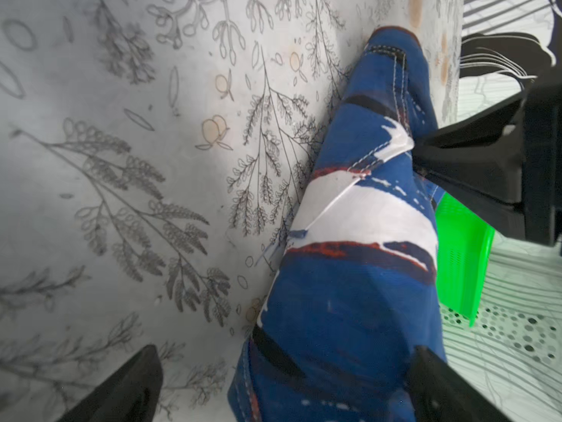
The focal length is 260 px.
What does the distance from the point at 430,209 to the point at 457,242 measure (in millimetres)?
423

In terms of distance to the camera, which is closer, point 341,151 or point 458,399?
point 458,399

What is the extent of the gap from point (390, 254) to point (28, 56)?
13.9 centimetres

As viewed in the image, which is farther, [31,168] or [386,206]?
[386,206]

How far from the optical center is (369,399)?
0.096 meters

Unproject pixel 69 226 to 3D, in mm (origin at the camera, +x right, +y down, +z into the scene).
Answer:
(-69, 5, 85)

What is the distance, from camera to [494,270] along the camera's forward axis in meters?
0.718

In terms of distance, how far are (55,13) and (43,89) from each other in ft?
0.066

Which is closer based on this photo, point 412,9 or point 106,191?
point 106,191

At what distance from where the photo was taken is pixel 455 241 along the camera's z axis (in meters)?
0.479

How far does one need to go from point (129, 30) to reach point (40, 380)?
0.113 meters

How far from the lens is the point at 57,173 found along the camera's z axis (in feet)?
0.263

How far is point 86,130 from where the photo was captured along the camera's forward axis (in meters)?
0.084

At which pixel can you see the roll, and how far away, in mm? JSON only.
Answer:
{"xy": [357, 222], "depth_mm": 122}

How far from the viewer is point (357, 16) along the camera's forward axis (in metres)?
0.189

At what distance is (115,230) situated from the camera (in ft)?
0.310

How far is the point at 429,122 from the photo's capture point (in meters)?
0.170

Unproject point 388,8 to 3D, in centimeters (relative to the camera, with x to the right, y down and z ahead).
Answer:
(9.5, -16.5, 22.4)
